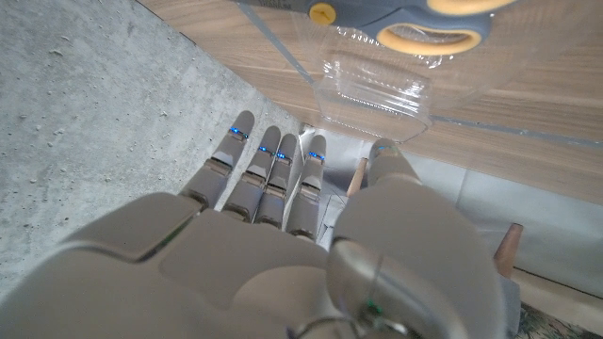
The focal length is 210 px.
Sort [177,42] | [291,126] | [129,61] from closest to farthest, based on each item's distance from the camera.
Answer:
1. [129,61]
2. [177,42]
3. [291,126]

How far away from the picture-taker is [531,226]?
406 millimetres

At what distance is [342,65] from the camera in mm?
241

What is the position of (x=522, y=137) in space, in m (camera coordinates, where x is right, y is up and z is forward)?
(0.269, 0.042, 0.250)

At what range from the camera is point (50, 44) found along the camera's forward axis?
27.2cm

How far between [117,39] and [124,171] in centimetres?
20.0

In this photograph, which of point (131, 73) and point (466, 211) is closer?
point (131, 73)

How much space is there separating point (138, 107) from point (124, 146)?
67mm

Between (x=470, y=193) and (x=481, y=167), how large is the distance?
0.074 meters

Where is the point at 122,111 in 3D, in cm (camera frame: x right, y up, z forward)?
(-29.5, 9.8, 35.1)

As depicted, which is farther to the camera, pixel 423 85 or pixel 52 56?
pixel 52 56

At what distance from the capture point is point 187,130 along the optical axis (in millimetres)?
444

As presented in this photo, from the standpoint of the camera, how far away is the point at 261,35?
26.6 cm

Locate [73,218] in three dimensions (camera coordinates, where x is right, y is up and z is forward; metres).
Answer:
(-0.369, -0.068, 0.345)

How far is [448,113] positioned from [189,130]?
1.514 ft

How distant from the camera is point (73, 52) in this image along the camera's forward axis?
11.38 inches

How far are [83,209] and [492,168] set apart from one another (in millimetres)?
734

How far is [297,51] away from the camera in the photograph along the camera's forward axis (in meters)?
0.270

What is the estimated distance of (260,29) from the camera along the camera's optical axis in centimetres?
25.4

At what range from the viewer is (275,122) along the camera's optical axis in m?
0.642

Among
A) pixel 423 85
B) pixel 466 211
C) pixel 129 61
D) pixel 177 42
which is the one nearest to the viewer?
pixel 423 85

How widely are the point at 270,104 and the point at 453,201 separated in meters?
0.515

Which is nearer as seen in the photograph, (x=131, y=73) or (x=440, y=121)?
(x=440, y=121)
